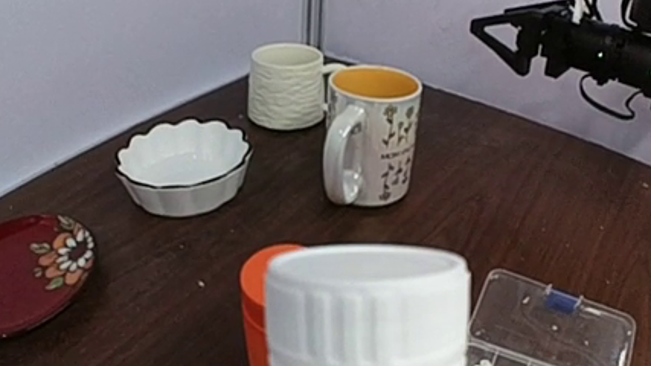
Claim one: the mug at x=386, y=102 sits left of the lid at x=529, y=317. Claim two: the mug sits right of the lid. Which claim is true, the first claim or the second claim?
the first claim

From the camera's view, which side of the lid should you push, right or left, to slide it toward the mug?
right

If the photo were rotated 90 degrees clockwise, which would be further left: the white cap at x=355, y=310 or the mug?
the white cap

Considering only the lid and the white cap at x=355, y=310, is the lid in the background or the foreground?
the background

Would the camera flash's light be weaker by the time it reached the white cap at x=355, y=310 than at the mug?
no

